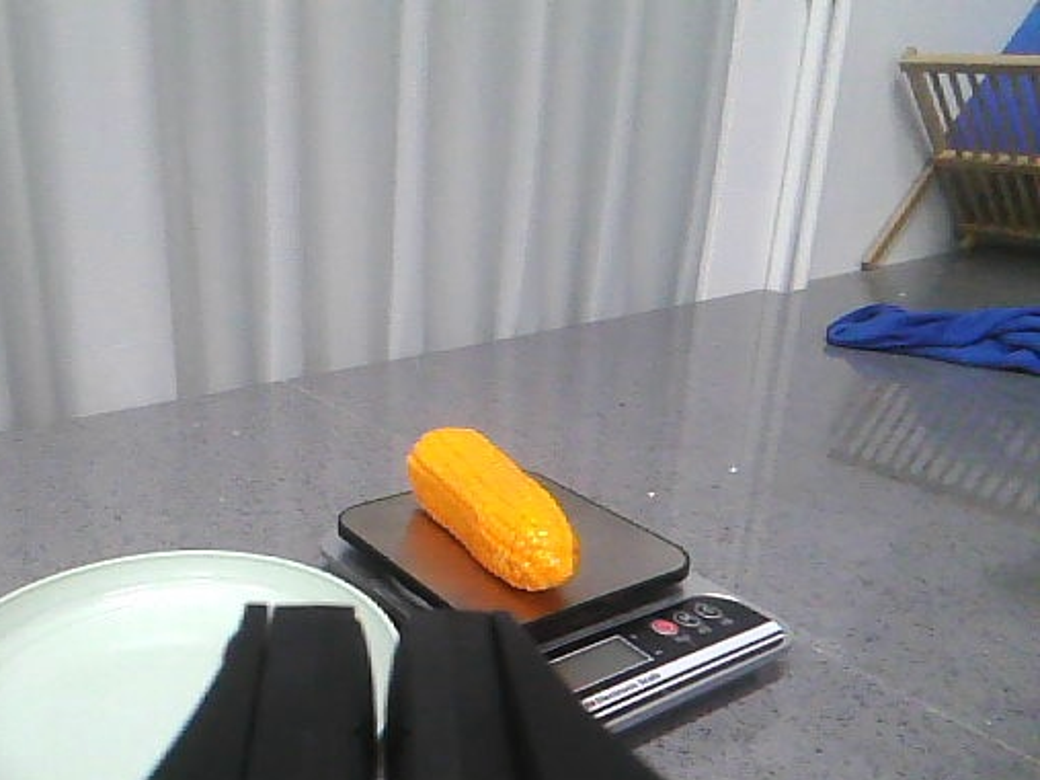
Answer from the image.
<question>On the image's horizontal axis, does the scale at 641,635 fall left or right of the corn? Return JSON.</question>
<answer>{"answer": "right"}</answer>
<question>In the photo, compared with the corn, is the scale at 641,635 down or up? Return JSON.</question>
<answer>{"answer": "down"}</answer>
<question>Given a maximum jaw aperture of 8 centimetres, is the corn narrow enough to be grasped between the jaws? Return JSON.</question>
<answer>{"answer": true}</answer>
